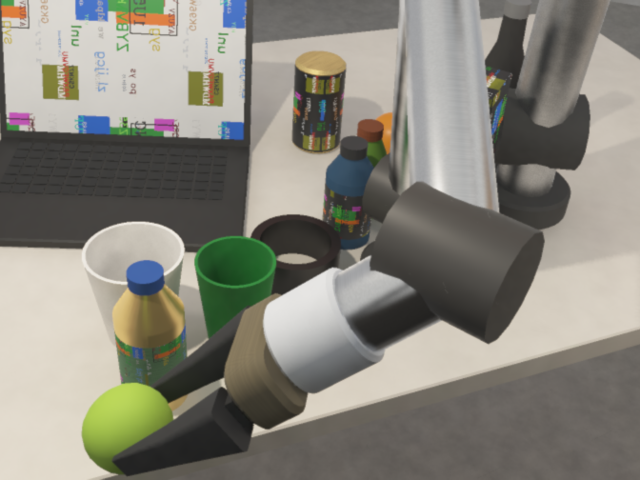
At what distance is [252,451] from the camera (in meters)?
0.733

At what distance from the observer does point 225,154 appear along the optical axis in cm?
105.6

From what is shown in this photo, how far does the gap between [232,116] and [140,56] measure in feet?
0.451

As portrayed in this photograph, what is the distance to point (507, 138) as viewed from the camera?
0.923 meters

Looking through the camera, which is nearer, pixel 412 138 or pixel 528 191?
pixel 412 138

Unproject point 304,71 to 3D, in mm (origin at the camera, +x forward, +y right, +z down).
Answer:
(1026, -20, -211)

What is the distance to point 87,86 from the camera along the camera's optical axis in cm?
104.8

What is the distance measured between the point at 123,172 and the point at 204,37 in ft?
0.660

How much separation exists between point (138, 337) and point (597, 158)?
2.405 ft

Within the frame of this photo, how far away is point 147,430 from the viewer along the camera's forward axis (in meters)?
0.550

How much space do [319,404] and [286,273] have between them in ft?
0.476

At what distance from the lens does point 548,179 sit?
3.194 ft

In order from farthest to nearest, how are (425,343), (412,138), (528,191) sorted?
1. (528,191)
2. (425,343)
3. (412,138)

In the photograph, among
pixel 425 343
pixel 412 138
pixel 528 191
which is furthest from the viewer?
pixel 528 191

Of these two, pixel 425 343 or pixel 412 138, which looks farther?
pixel 425 343

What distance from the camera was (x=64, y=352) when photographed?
0.784 meters

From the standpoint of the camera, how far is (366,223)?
92.3 cm

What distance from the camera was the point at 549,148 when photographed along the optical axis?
0.926m

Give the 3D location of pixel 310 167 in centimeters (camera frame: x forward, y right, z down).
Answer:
(106.9, -1.3, -9.5)

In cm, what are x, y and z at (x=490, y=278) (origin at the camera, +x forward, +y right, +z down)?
(44.0, 9.2, 2.1)

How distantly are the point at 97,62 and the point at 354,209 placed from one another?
399 millimetres

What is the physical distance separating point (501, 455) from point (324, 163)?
1025 mm
